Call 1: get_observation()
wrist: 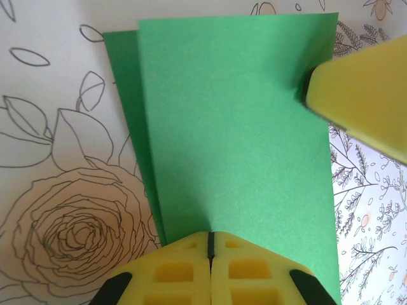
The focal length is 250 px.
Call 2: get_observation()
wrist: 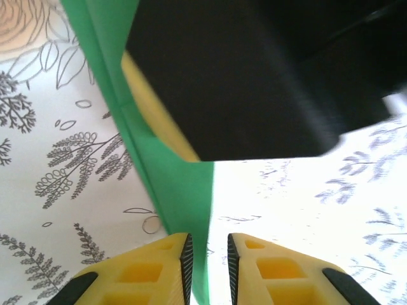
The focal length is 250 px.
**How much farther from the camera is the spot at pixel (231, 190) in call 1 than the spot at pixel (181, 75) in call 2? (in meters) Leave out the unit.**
0.03

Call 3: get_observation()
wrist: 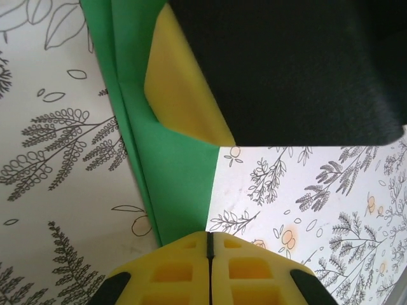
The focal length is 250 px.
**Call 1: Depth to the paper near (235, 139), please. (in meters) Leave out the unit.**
0.09

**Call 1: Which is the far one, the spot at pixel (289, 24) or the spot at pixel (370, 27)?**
spot at pixel (370, 27)

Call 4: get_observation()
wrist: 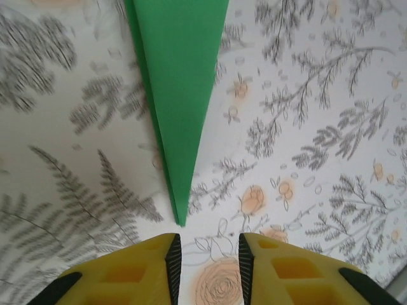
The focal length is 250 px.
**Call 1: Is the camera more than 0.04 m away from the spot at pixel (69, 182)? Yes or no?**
yes

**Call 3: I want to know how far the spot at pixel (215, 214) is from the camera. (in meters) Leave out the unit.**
0.11

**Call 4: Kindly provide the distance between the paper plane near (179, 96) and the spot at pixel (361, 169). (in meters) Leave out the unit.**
0.16

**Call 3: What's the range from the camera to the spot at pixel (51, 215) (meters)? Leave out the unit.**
0.08

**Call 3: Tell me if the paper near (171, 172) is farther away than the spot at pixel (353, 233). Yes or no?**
no

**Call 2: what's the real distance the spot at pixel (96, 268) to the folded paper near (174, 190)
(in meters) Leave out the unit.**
0.05

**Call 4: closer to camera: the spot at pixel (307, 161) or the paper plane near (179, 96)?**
paper plane near (179, 96)

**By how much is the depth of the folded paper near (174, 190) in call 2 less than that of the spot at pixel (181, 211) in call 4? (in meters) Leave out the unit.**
0.03

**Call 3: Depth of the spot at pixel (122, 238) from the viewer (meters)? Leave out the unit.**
0.09

